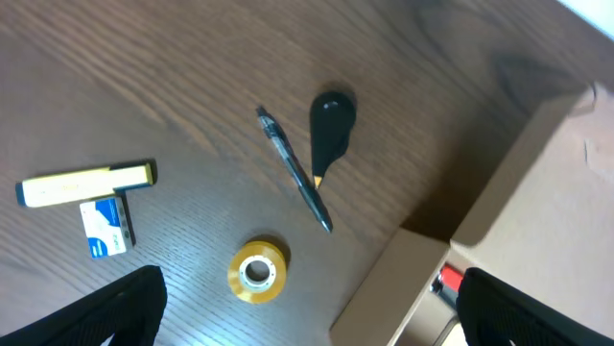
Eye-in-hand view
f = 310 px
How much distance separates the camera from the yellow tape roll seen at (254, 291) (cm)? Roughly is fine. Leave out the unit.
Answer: 30
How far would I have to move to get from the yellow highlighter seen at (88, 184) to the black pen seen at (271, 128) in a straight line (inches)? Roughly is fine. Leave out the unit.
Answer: 7
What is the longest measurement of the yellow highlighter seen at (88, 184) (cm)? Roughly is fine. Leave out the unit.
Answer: 12
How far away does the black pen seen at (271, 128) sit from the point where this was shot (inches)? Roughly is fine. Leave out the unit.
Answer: 12
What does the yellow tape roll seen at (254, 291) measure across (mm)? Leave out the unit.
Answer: 54
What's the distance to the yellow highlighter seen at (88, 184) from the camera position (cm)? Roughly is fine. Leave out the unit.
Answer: 29
